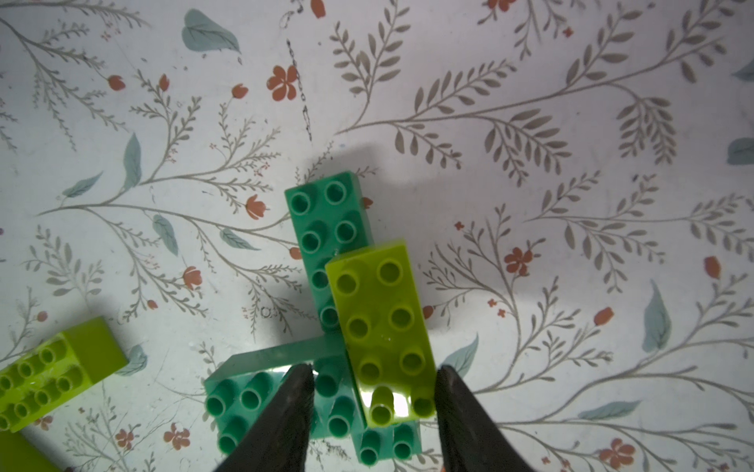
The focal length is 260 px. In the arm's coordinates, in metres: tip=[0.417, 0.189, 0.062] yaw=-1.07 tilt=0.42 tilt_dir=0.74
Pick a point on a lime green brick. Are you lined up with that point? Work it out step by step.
Lime green brick: pixel (82, 354)
Where the gripper would land: (375, 381)
Error right in the picture ≈ -0.161 m
Error up in the picture ≈ -0.015 m (as if seen from straight overhead; perspective puts the point's pixel above the landing spot)
Picture right, in the arm's axes = (cos(yaw), sin(yaw)) = (cos(-1.07), sin(-1.07)) = (0.480, -0.877)
Picture up, in the arm's axes = (-sin(yaw), cos(yaw)) = (0.877, 0.480)
Move = error right * picture right + error up * picture up = -0.161 * (0.480, -0.877) + (-0.015) * (0.877, 0.480) = (-0.090, 0.134) m
New position = tip + move = (0.417, 0.189) + (-0.090, 0.134) = (0.327, 0.323) m
Distance to move = sqrt((-0.090)^2 + 0.134^2) = 0.161 m
Lined up (within 0.02 m)? 0.161 >= 0.02, so no
